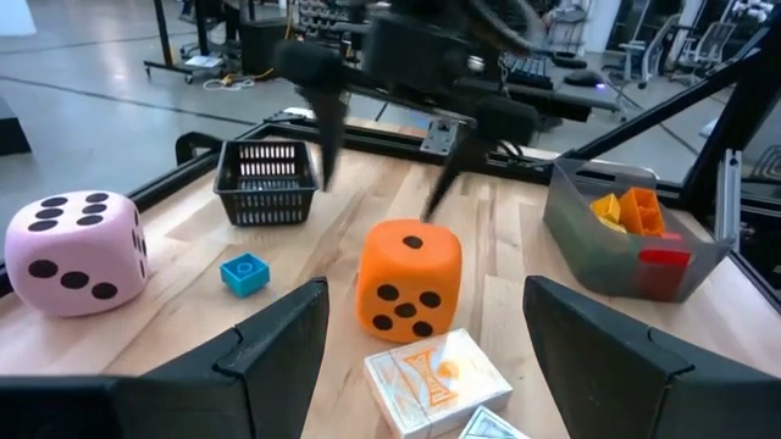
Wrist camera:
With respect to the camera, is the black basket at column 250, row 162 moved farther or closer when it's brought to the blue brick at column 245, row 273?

closer

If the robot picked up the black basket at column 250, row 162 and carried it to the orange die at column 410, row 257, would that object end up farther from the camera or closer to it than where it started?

closer

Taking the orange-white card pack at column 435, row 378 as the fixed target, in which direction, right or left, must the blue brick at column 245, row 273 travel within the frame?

right

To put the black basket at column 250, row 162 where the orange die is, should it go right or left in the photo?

right

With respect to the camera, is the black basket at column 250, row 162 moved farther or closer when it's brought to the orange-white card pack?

closer

